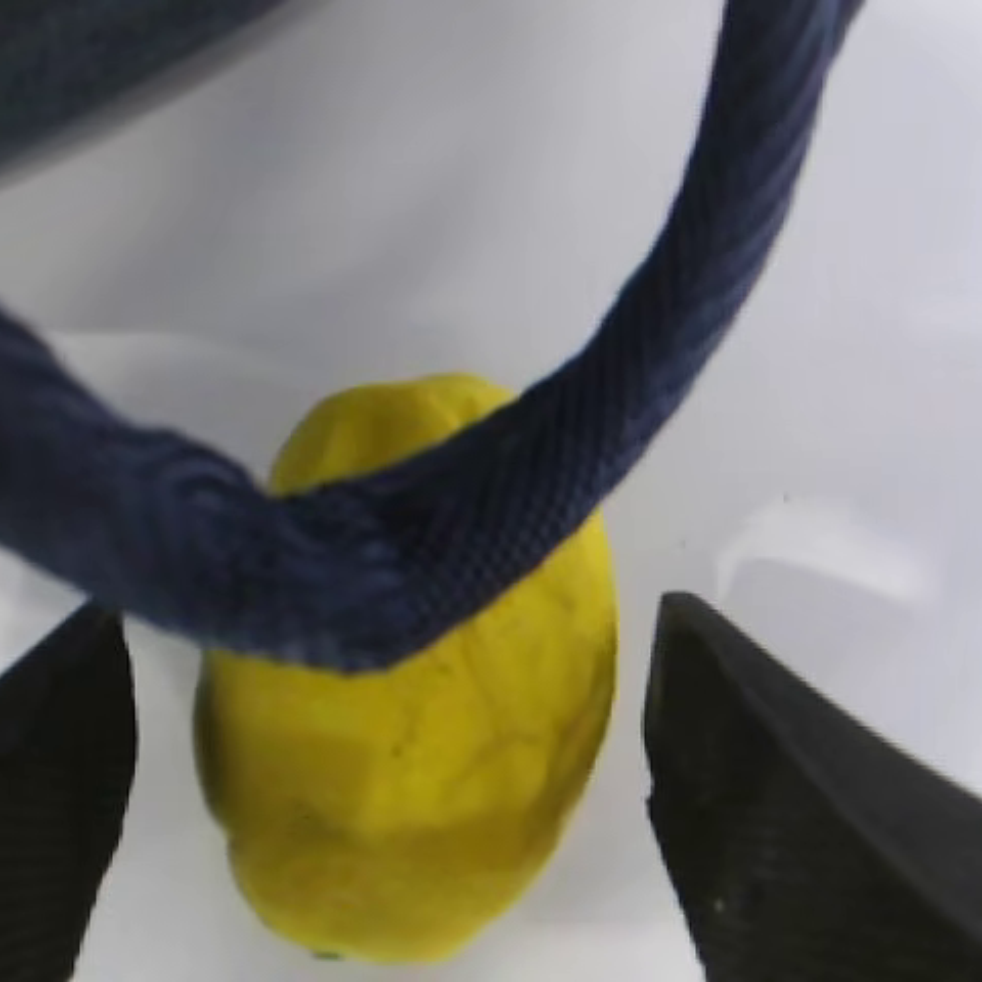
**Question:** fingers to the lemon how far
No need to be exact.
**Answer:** 3 cm

